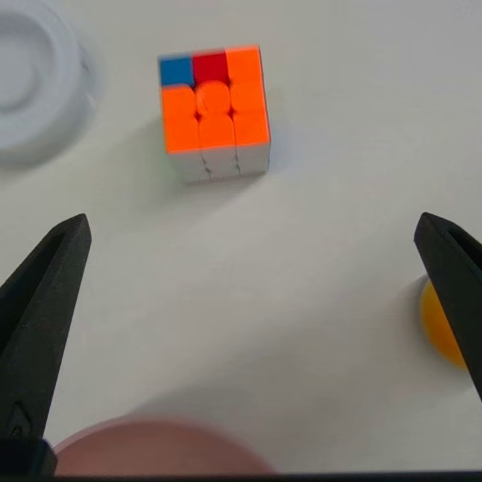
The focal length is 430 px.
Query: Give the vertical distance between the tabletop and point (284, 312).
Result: Measured up from the tabletop, point (284, 312) is at 0.0 centimeters.
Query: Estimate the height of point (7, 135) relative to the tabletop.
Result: Relative to the tabletop, the height of point (7, 135) is 3.3 centimeters.
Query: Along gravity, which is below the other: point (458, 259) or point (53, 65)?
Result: Of point (458, 259) and point (53, 65), point (53, 65) is lower.
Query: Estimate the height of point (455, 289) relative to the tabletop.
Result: Measured up from the tabletop, point (455, 289) is at 16.7 centimeters.
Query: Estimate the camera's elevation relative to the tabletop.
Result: The lens's height over the tabletop is 27.2 centimeters.
